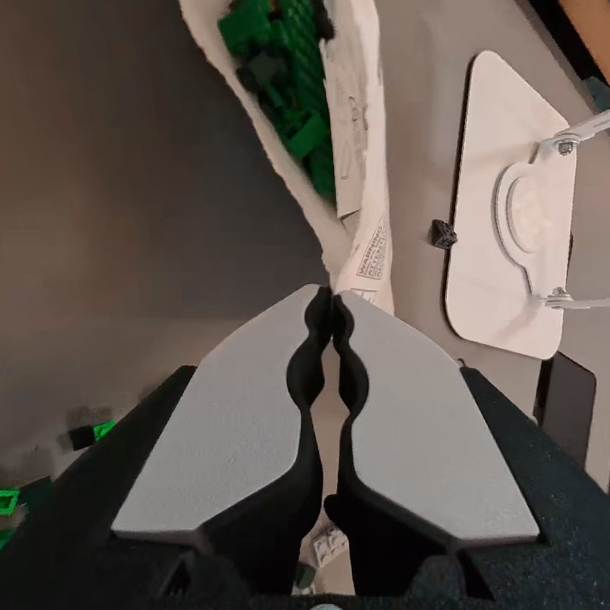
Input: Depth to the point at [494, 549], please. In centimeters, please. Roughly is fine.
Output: 6 centimeters
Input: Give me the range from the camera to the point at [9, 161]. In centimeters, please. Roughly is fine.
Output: 17 centimeters
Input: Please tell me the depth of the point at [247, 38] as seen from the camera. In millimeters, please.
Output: 143 millimeters
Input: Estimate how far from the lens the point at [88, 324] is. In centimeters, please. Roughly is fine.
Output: 19 centimeters
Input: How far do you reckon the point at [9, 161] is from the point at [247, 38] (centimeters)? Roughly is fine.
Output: 10 centimeters
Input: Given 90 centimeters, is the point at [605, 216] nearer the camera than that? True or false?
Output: true
